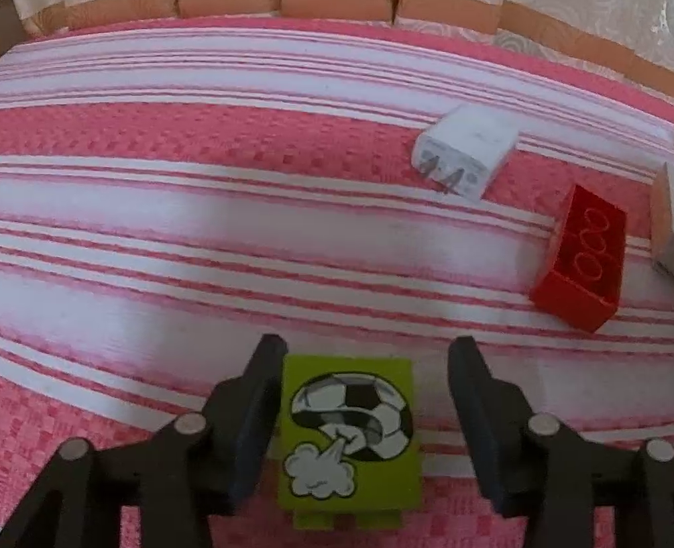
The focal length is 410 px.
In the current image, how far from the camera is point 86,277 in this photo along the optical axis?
13.9 cm

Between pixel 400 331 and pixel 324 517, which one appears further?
pixel 400 331

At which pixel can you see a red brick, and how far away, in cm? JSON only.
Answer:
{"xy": [584, 256], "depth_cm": 13.6}

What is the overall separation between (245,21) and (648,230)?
33.1 cm

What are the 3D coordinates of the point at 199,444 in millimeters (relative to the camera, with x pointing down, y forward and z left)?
(34, 75, 28)

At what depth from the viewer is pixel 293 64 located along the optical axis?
0.242 metres

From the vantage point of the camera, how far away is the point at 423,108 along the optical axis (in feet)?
0.728

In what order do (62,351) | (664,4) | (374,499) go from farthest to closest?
(664,4) > (62,351) > (374,499)

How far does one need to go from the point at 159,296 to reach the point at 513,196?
161mm

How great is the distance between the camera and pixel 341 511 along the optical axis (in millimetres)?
79

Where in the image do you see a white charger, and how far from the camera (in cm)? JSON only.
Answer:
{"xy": [467, 151], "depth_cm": 16.4}

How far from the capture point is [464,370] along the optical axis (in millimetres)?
96

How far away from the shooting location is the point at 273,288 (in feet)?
0.472

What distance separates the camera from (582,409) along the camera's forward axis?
4.78 inches

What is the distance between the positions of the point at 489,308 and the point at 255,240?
92mm

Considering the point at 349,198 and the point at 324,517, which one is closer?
the point at 324,517

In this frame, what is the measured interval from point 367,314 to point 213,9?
0.995 feet

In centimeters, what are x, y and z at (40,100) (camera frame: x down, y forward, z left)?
(-11.4, 21.2, 21.0)

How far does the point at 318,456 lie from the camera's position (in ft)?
0.276
